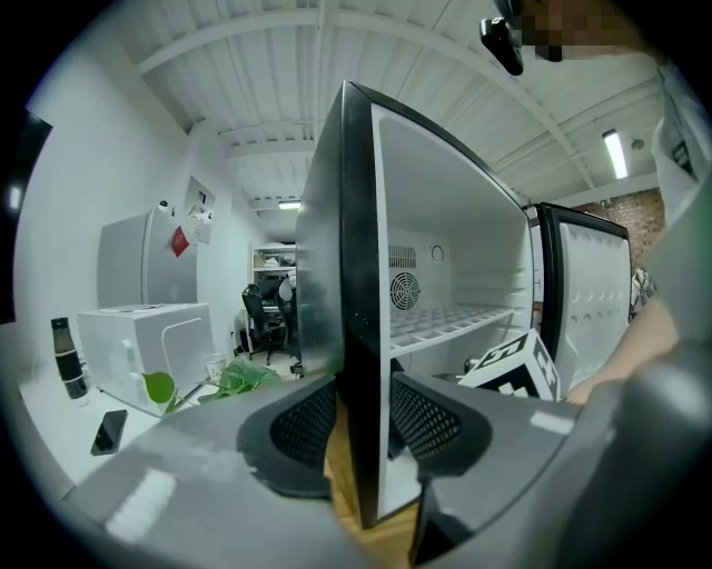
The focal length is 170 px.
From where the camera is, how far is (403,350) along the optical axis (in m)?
0.151

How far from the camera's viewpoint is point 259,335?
2314 mm

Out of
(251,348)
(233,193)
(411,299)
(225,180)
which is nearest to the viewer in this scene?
(411,299)

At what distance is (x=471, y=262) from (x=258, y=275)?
11.978 feet

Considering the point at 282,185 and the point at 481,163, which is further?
the point at 282,185

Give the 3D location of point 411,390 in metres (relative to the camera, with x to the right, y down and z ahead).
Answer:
(0.025, 0.052, 0.076)

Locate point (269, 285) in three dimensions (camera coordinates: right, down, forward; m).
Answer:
(-1.739, -0.076, 2.923)

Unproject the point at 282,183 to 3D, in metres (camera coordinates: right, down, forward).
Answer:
(-1.453, -1.906, 2.578)

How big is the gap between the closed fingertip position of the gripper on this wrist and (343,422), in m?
0.045

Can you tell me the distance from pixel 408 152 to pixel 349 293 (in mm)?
146

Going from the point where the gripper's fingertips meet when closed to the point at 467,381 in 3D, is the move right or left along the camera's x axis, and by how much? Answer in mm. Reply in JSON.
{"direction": "right", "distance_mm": 77}

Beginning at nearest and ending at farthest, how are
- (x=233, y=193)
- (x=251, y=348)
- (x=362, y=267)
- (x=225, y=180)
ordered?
(x=362, y=267), (x=225, y=180), (x=233, y=193), (x=251, y=348)

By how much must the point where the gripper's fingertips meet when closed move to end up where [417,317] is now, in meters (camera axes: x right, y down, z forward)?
(0.095, 0.000, 0.194)

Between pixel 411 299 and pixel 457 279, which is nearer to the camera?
pixel 411 299

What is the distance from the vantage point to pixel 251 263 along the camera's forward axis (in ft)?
9.661

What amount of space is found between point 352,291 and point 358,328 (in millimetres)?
22

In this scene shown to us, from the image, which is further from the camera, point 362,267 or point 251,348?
point 251,348

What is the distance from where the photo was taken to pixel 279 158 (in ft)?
6.317

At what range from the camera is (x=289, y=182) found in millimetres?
2582

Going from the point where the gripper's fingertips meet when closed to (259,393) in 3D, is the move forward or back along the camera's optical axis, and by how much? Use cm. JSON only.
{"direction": "back", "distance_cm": 4.6}

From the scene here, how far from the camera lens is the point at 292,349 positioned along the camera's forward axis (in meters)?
1.670

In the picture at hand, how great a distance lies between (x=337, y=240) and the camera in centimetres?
9.8

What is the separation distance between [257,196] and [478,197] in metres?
3.918

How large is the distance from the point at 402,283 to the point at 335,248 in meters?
0.268

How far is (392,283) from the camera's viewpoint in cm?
33.8

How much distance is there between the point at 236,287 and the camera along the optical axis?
2403 millimetres

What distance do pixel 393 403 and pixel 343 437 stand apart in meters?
0.046
